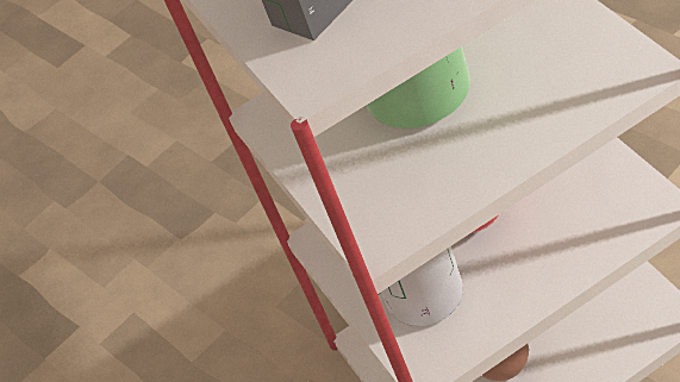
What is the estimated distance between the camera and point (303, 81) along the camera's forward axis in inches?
29.30

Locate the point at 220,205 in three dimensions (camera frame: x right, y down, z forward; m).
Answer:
(-0.136, 0.016, 1.406)

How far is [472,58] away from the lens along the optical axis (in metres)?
0.957

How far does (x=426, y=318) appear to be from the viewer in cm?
99.1

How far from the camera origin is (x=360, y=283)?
2.721 ft

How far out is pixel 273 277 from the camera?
4.317ft

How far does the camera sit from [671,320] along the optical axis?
3.721 ft

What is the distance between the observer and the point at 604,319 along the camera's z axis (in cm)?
115.4

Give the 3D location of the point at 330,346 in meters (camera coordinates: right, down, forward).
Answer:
(-0.009, 0.156, 1.230)

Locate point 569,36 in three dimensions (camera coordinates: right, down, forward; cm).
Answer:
(17.9, -12.1, 94.5)

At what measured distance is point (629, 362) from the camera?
1.118 meters

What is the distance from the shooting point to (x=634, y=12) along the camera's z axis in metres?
1.436
